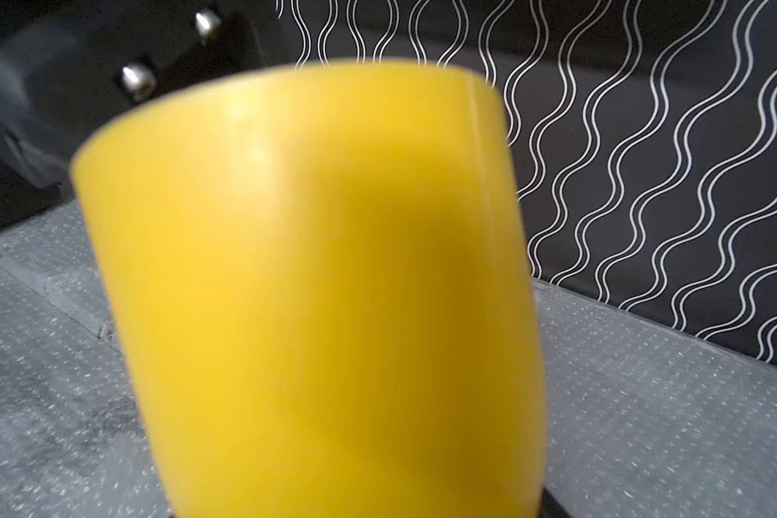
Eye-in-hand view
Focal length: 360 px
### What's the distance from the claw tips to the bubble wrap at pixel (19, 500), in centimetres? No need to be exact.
approximately 29 cm

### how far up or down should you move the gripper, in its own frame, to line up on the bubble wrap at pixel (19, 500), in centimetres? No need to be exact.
down: 14 cm

